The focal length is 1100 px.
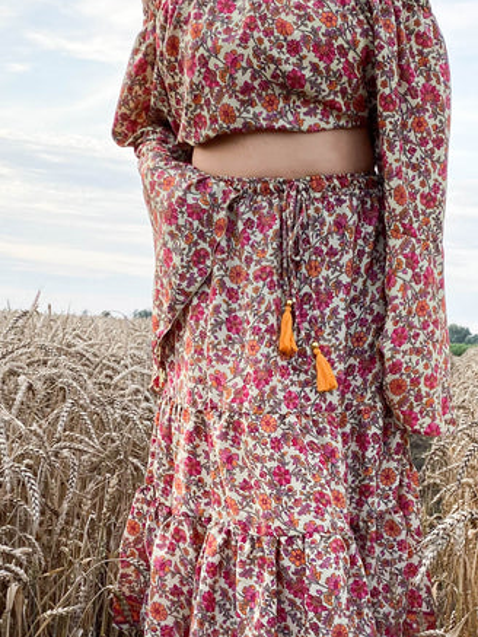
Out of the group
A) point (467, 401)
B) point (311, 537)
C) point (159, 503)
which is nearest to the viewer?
point (311, 537)

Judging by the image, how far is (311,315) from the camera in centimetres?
237

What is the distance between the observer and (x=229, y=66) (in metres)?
2.42

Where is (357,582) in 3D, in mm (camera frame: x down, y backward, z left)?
(572, -2328, -258)

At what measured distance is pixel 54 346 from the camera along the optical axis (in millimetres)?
4197

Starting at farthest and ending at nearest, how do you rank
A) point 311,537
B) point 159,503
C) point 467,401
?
point 467,401 > point 159,503 > point 311,537

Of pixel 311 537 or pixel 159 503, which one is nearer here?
pixel 311 537

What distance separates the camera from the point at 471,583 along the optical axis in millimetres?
2678

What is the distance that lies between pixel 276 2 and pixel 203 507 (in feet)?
3.57

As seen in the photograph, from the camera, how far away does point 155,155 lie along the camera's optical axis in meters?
2.68

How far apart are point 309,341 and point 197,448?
354 mm

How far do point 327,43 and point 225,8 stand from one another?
238 mm

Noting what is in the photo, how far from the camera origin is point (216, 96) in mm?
2469

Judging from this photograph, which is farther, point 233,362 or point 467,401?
point 467,401

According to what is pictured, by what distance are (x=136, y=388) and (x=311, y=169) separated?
1579mm

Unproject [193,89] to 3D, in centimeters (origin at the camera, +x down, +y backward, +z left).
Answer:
(-50, -252, 10)

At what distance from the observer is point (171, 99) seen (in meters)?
2.74

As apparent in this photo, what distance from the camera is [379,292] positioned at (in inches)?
98.9

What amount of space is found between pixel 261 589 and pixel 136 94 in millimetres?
1302

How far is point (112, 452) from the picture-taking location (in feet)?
11.1

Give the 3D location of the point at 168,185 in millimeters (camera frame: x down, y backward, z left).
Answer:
(-292, -2525, 158)

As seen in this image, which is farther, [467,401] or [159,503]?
[467,401]

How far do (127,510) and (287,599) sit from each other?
1470 millimetres
